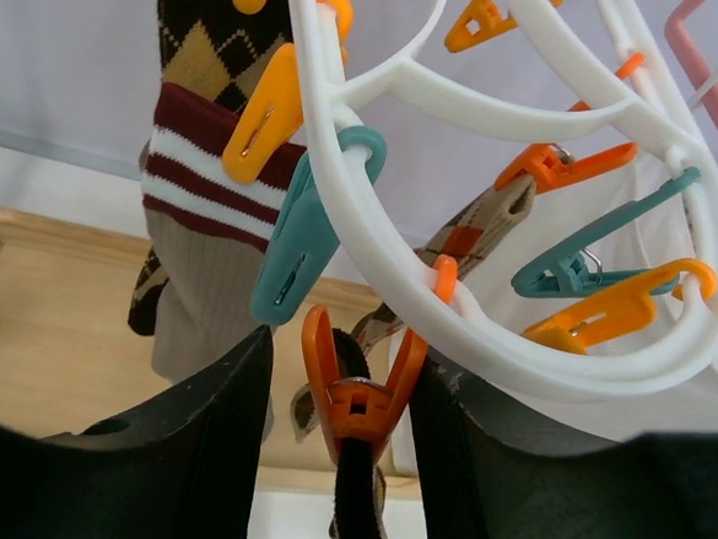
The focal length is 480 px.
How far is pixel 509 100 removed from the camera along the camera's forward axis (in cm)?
54.1

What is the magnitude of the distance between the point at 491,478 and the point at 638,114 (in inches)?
4.94

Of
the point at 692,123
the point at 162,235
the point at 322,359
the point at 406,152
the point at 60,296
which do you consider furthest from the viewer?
the point at 406,152

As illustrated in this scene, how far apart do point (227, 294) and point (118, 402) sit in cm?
33.2

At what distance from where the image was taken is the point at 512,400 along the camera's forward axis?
9.1 cm

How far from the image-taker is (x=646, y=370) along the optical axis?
0.352ft

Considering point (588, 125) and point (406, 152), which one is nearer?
point (588, 125)

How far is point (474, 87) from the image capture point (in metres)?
0.528

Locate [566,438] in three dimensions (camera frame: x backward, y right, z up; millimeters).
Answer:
(-67, 29, -23)

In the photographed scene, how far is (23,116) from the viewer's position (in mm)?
555

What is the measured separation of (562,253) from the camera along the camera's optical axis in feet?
0.583

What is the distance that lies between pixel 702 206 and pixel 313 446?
469 mm

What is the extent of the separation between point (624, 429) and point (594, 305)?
238 millimetres

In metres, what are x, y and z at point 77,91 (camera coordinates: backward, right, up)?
(-0.527, -0.316, 0.200)

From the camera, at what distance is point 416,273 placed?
9.7 centimetres

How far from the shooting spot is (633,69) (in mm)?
154

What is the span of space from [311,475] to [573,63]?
432mm

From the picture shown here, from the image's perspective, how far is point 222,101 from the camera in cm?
17.3

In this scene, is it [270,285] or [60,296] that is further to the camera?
[60,296]

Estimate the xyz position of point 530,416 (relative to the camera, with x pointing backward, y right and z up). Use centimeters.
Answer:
(-8.2, 2.9, -2.5)

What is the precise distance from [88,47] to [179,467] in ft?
1.797

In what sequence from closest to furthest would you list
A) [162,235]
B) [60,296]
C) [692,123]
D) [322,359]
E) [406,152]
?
[322,359]
[692,123]
[162,235]
[60,296]
[406,152]
